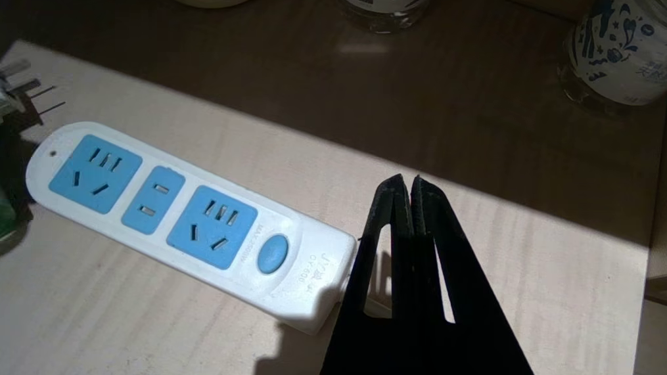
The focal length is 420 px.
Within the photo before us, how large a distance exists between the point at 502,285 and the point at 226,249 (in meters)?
0.156

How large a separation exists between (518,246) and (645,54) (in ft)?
0.402

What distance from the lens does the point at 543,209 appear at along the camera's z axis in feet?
0.818

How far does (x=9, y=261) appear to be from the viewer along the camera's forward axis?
0.250 meters

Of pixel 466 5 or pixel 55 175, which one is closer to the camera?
pixel 55 175

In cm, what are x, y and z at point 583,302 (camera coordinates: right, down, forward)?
(14.4, 6.6, 23.0)

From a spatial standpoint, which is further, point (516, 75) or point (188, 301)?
point (516, 75)

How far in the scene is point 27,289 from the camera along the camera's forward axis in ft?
0.799

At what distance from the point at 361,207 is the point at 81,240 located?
0.161 meters

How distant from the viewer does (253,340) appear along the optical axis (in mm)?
227

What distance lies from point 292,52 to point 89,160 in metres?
0.141

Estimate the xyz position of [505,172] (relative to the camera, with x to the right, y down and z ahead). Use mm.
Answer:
(108, -9, 258)

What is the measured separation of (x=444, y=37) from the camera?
295mm

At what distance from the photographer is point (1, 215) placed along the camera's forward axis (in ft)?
0.794

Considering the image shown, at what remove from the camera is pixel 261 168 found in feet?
0.877

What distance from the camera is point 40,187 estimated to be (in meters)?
0.251

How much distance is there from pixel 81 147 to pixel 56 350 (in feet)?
0.366

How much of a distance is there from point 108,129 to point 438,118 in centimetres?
20.0

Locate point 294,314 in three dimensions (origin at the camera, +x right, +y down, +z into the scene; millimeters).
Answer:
(-20, 65, 216)

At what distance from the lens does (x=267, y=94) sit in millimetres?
286
